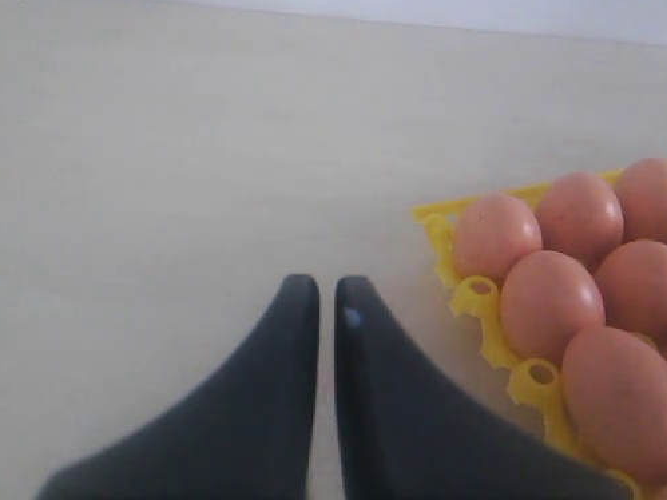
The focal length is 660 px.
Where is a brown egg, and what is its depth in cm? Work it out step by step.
Location: (550, 300)
Edges: (508, 341), (584, 270)
Span in pixels = √((584 − 508)² + (341 − 270)²) = 104 px
Real span ≈ 4.5 cm
Distance = focal length × real span / span in pixels = 660 × 4.5 / 104 = 28.6 cm
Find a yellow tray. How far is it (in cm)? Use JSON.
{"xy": [535, 380], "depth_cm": 26.9}
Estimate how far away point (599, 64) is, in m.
0.616
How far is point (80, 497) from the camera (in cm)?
5.1
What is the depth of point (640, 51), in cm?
64.8
